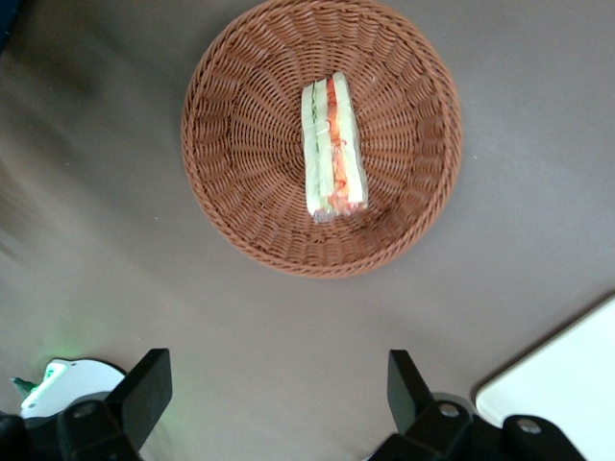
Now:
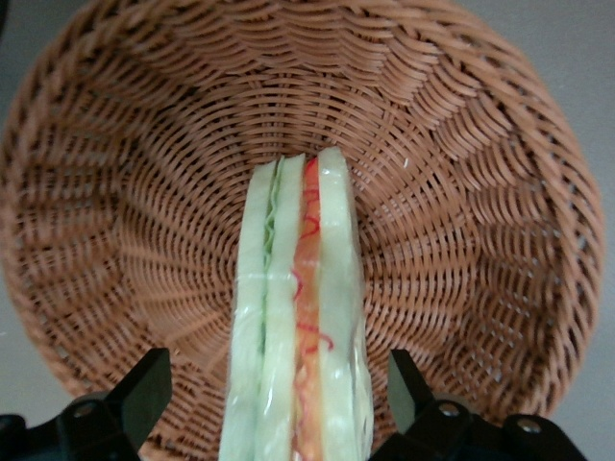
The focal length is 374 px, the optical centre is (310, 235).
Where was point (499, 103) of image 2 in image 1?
[404, 41]
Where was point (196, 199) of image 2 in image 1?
[273, 111]
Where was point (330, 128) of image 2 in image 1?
[336, 66]
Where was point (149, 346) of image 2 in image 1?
[247, 204]
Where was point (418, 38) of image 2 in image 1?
[368, 18]
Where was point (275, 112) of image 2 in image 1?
[310, 62]
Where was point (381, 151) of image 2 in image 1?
[361, 74]
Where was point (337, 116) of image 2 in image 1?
[339, 60]
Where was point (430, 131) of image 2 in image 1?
[383, 62]
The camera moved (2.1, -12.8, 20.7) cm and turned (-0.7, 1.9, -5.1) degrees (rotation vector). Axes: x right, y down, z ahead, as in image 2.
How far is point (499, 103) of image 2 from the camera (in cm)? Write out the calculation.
Same point in image 1: (404, 41)
Lens distortion: small
Corrected for the turn = (404, 41) rotated by (0.7, -1.9, 5.1) degrees = (408, 45)
Parallax in x = 408 − 499 = -91 px
Pixels from centre = 408 − 310 = 98 px
Depth = (focal length × move right − pixels from centre × move ahead) ÷ parallax = (374 × 2.1 − 98 × 20.7) ÷ (-91) = (785.4 − 2028.6) ÷ (-91) = -1243.2 ÷ (-91) = 13.7 cm
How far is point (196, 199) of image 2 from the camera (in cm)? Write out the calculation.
Same point in image 1: (273, 111)
Lens distortion: small
Corrected for the turn = (273, 111) rotated by (0.7, -1.9, 5.1) degrees = (272, 102)
Parallax in y = 102 − 199 = -97 px
Pixels from centre = 102 − 235 = -133 px
Depth = (focal length × move down − pixels from centre × move ahead) ÷ parallax = (374 × (-12.8) − (-133) × 20.7) ÷ (-97) = (-4787.2 − (-2753.1)) ÷ (-97) = -2034.1 ÷ (-97) = 21.0 cm
